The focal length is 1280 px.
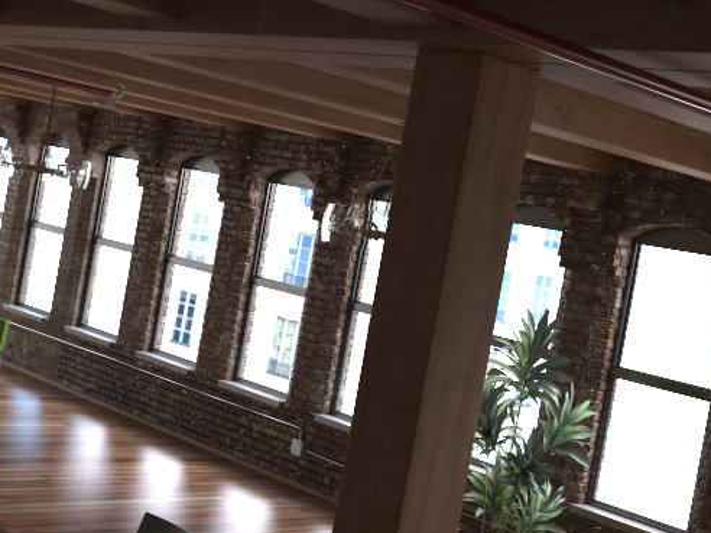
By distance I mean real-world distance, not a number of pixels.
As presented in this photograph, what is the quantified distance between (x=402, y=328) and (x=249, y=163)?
862 centimetres

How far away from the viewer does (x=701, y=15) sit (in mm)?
3230

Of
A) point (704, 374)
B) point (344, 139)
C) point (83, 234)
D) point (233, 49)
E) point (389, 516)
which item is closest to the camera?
point (389, 516)

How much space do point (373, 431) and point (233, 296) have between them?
859 cm

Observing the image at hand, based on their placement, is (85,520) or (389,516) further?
(85,520)

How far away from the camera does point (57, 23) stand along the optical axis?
18.4 feet

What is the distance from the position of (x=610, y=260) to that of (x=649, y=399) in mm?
1047

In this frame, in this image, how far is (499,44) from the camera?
12.3ft

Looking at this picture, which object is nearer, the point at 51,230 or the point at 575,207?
the point at 575,207

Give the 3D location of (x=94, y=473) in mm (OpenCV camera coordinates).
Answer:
(-2166, 1724, 10880)

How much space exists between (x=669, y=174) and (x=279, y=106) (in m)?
2.80

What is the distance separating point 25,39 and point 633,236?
4725 millimetres

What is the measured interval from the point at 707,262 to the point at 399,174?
17.5ft

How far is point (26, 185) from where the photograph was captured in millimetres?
15841

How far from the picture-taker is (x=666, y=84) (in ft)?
11.8

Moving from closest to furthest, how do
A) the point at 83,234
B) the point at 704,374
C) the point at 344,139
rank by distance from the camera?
the point at 704,374
the point at 344,139
the point at 83,234

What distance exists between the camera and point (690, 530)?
28.5ft

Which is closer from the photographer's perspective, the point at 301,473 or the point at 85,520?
the point at 85,520

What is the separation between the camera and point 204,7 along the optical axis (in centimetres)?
484

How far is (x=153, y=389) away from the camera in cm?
1336

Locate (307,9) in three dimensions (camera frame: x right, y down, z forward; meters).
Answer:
(-0.16, -0.88, 4.39)

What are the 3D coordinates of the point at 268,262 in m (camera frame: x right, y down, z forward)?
(-0.84, -0.04, 12.54)

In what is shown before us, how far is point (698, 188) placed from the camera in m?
8.79
